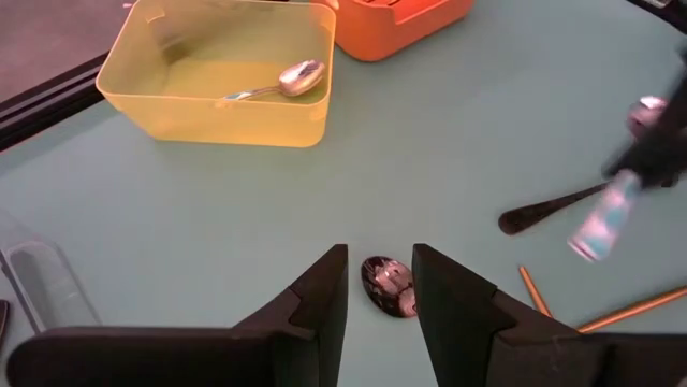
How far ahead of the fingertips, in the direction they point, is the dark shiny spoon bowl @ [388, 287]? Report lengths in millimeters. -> Close to 119 millimeters.
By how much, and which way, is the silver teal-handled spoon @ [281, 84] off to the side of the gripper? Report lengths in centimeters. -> 7.5 centimeters to the left, more or less.
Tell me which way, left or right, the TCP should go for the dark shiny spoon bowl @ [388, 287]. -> Pretty sure it's right.
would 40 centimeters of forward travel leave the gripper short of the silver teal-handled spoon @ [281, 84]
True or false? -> false
